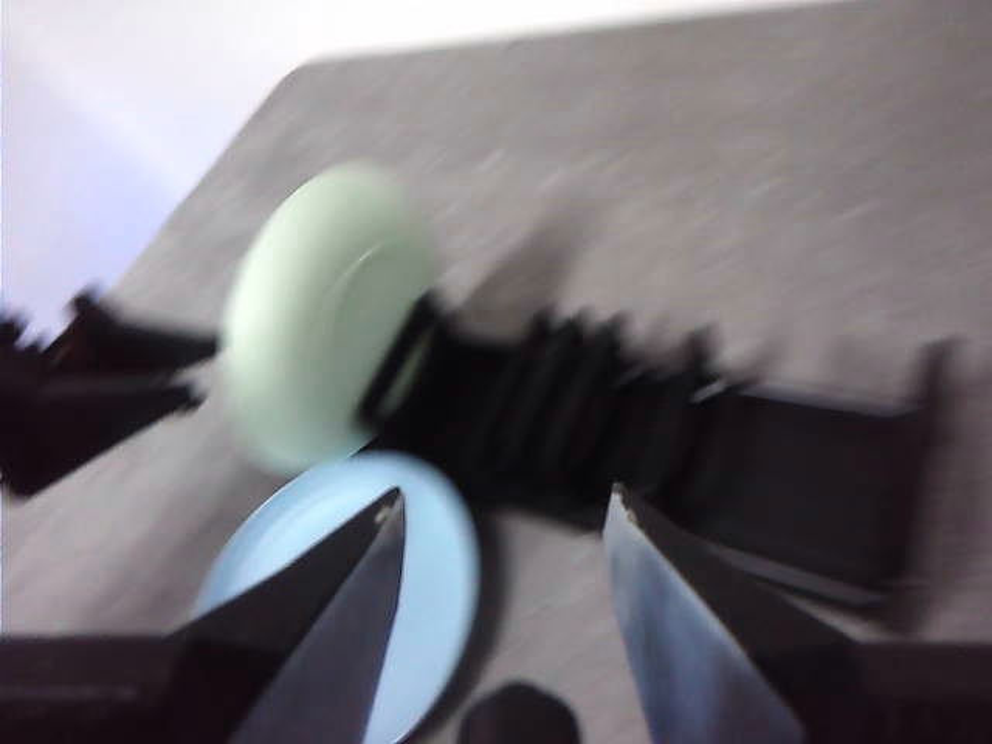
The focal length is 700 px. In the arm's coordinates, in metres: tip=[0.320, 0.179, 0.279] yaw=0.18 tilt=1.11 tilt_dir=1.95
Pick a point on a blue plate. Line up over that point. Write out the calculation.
Blue plate: pixel (433, 583)
Spot straight below the gripper: below the image
Gap right in the image ~ -0.151 m
Gap up in the image ~ 0.117 m
Image right, in the arm's axes = (cos(yaw), sin(yaw)) = (cos(0.18), sin(0.18)) = (0.984, 0.179)
Image up, in the arm's axes = (-sin(yaw), cos(yaw)) = (-0.179, 0.984)
Move = gap right * image right + gap up * image up = -0.151 * (0.984, 0.179) + 0.117 * (-0.179, 0.984) = (-0.170, 0.088) m
New position = tip + move = (0.320, 0.179) + (-0.170, 0.088) = (0.150, 0.267) m
Length of the move = sqrt((-0.170)**2 + 0.088**2) = 0.191 m
Already lined up (within 0.02 m)? 0.191 >= 0.02, so no
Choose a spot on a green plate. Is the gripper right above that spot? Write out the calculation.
Green plate: pixel (321, 310)
Spot straight below the gripper: below the image
Gap right in the image ~ -0.151 m
Gap up in the image ~ 0.206 m
Image right, in the arm's axes = (cos(yaw), sin(yaw)) = (cos(0.18), sin(0.18)) = (0.984, 0.179)
Image up, in the arm's axes = (-sin(yaw), cos(yaw)) = (-0.179, 0.984)
Move = gap right * image right + gap up * image up = -0.151 * (0.984, 0.179) + 0.206 * (-0.179, 0.984) = (-0.185, 0.176) m
New position = tip + move = (0.320, 0.179) + (-0.185, 0.176) = (0.135, 0.355) m
Length of the move = sqrt((-0.185)**2 + 0.176**2) = 0.255 m
Lined up (within 0.02 m)? 0.255 >= 0.02, so no
